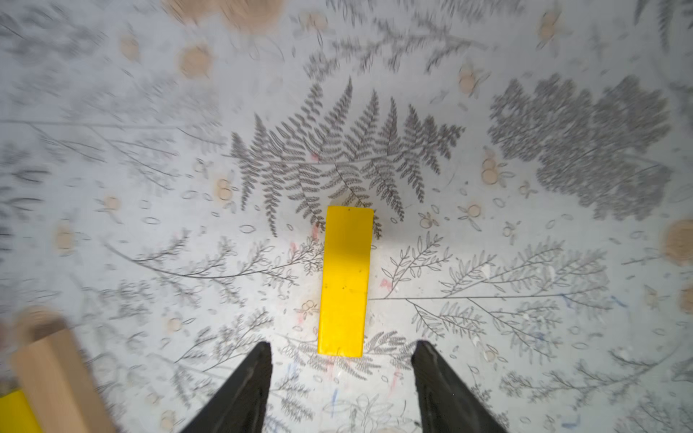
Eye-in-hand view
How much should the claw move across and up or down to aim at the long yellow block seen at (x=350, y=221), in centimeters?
Right: 0.3 centimetres, up: 1.7 centimetres.
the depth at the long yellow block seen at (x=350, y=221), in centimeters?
About 15.2 centimetres.
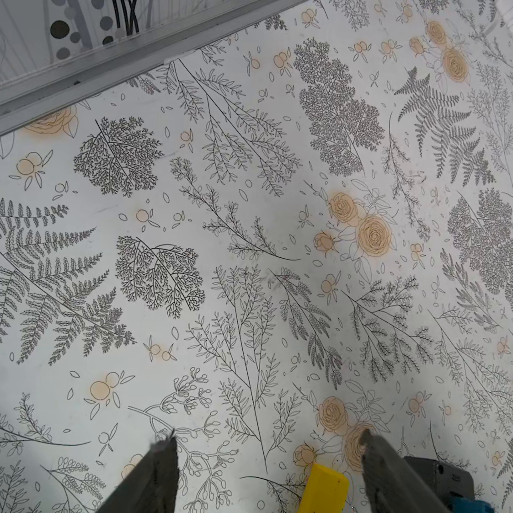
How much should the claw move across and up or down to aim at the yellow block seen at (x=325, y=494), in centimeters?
Right: 4.8 centimetres, down: 16.3 centimetres.
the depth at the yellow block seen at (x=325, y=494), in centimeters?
About 24.1 centimetres.
